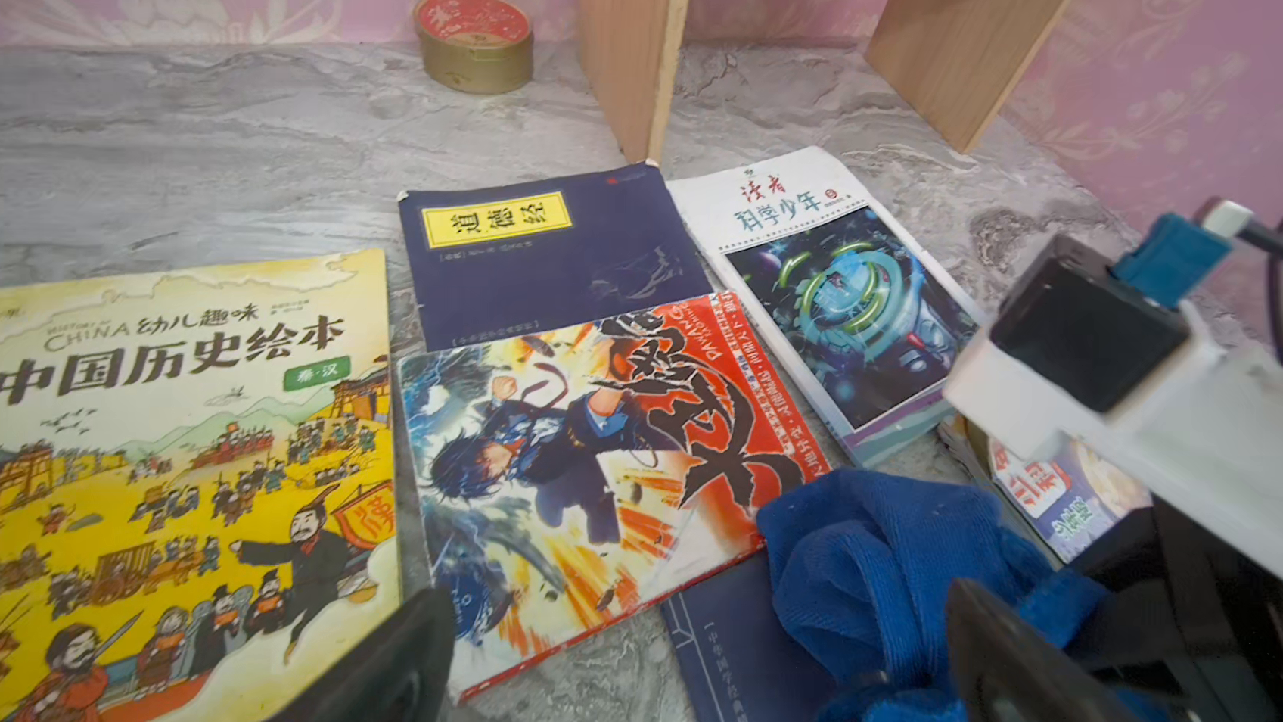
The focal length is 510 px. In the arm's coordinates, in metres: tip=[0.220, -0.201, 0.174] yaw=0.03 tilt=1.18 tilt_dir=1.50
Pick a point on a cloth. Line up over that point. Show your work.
Cloth: at (874, 541)
Where the gripper would land: (610, 704)
Offset right in the image ≈ 0.081 m
Offset up in the image ≈ 0.039 m
Image right, in the arm's axes = (cos(yaw), sin(yaw)) = (cos(0.03), sin(0.03)) = (1.000, 0.030)
Image up, in the arm's axes = (-sin(yaw), cos(yaw)) = (-0.030, 1.000)
Move = offset right · image right + offset up · image up = 0.081 · (1.000, 0.030) + 0.039 · (-0.030, 1.000) = (0.080, 0.041) m
Target = tip + move = (0.220, -0.201) + (0.080, 0.041) = (0.300, -0.160) m
Length of the move = √(0.080² + 0.041²) = 0.090 m
Already lined up (within 0.02 m)? 0.090 ≥ 0.02, so no
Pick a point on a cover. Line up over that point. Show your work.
Cover: at (607, 443)
Where the gripper would land: (610, 704)
Offset right in the image ≈ -0.015 m
Offset up in the image ≈ 0.104 m
Image right, in the arm's axes = (cos(yaw), sin(yaw)) = (cos(0.03), sin(0.03)) = (1.000, 0.030)
Image up, in the arm's axes = (-sin(yaw), cos(yaw)) = (-0.030, 1.000)
Move = offset right · image right + offset up · image up = -0.015 · (1.000, 0.030) + 0.104 · (-0.030, 1.000) = (-0.018, 0.104) m
Target = tip + move = (0.220, -0.201) + (-0.018, 0.104) = (0.202, -0.097) m
Length of the move = √((-0.018)² + 0.104²) = 0.106 m
Already lined up (within 0.02 m)? 0.106 ≥ 0.02, so no
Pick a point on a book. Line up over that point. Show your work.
Book: at (865, 317)
Where the gripper would land: (610, 704)
Offset right in the image ≈ 0.165 m
Offset up in the image ≈ 0.226 m
Image right, in the arm's axes = (cos(yaw), sin(yaw)) = (cos(0.03), sin(0.03)) = (1.000, 0.030)
Image up, in the arm's axes = (-sin(yaw), cos(yaw)) = (-0.030, 1.000)
Move = offset right · image right + offset up · image up = 0.165 · (1.000, 0.030) + 0.226 · (-0.030, 1.000) = (0.158, 0.231) m
Target = tip + move = (0.220, -0.201) + (0.158, 0.231) = (0.378, 0.030) m
Length of the move = √(0.158² + 0.231²) = 0.280 m
Already lined up (within 0.02 m)? 0.280 ≥ 0.02, so no
